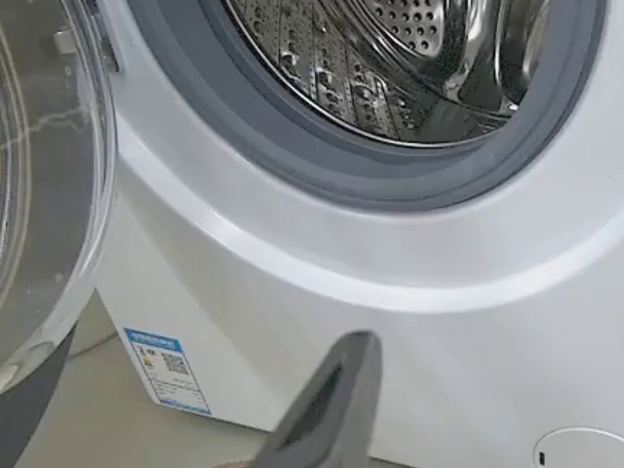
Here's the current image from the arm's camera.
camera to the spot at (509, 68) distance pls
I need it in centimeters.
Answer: 82.7 centimeters
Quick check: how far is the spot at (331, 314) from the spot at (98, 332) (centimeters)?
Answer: 52.1 centimeters
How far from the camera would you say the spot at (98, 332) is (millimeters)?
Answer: 1036 millimeters
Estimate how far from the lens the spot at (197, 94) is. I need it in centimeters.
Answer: 58.2 centimeters
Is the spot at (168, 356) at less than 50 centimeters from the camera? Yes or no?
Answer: no
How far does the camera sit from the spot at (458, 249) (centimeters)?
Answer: 52.6 centimeters
